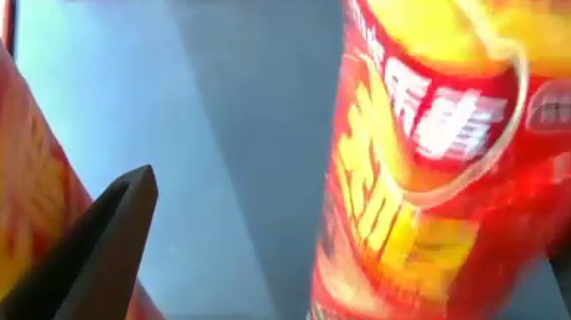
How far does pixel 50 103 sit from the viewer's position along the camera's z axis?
297mm

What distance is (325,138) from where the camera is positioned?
0.287m

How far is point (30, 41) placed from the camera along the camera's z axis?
341 millimetres

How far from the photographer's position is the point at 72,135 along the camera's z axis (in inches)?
11.02

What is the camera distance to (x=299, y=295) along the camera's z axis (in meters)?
0.216

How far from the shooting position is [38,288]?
8.4 centimetres
